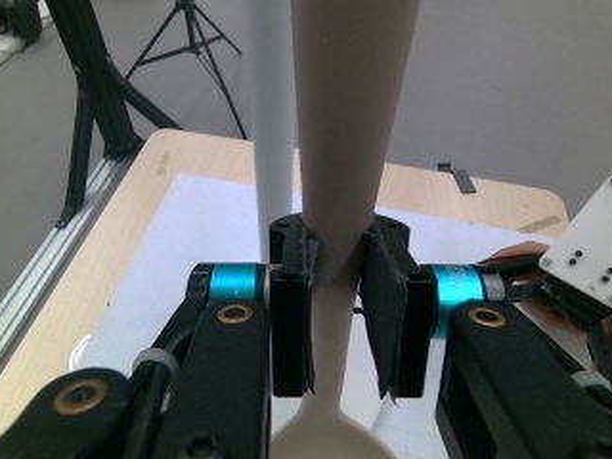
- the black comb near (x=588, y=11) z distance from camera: not in view
- table in view: yes
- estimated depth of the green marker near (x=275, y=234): can't see any green marker
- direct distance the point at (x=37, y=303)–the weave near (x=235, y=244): weave not found
